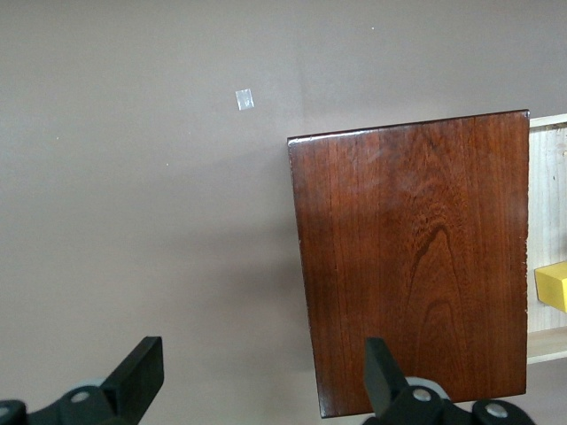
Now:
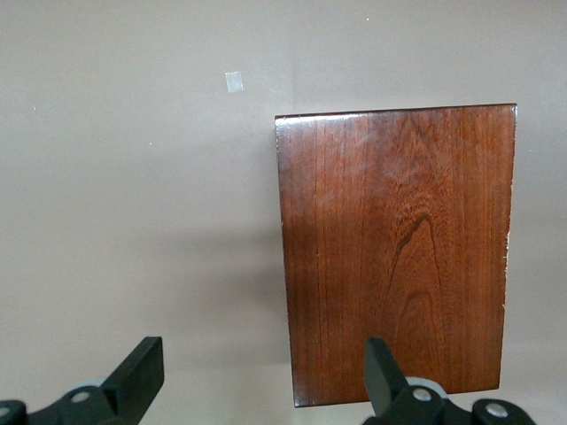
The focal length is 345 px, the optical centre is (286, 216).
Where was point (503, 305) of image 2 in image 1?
[526, 311]
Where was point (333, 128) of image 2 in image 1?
[345, 146]
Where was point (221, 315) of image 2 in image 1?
[243, 326]
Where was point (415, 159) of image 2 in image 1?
[428, 171]
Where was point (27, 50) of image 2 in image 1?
[47, 84]
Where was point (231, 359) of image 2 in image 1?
[256, 368]
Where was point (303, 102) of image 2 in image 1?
[313, 114]
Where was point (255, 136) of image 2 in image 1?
[268, 151]
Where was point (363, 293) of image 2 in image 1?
[383, 305]
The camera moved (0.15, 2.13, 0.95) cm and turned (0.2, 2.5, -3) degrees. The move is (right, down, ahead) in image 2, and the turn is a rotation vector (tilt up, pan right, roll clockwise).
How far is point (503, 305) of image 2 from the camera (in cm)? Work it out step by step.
In image 1: (526, 311)
Lens distortion: small
With the camera's turn undone = (526, 311) rotated by (-0.2, -2.5, 3) degrees = (499, 321)
Shift in y = 321 − 305 = 16 px
Pixels from centre = 321 − 216 = 105 px
Depth = (focal length × move down − pixels from centre × move ahead) ÷ shift = (345 × 2.13 − 105 × 0.95) ÷ 16 = (734.85 − 99.75) ÷ 16 = 635.1 ÷ 16 = 39.7 cm
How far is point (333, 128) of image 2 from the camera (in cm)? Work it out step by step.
In image 1: (345, 146)
Lens distortion: small
With the camera's turn undone = (345, 146) rotated by (-0.2, -2.5, 3) degrees = (333, 150)
Shift in y = 150 − 128 = 22 px
Pixels from centre = 150 − 216 = -66 px
Depth = (focal length × move down − pixels from centre × move ahead) ÷ shift = (345 × 2.13 − (-66) × 0.95) ÷ 22 = (734.85 − (-62.7)) ÷ 22 = 797.55 ÷ 22 = 36.3 cm
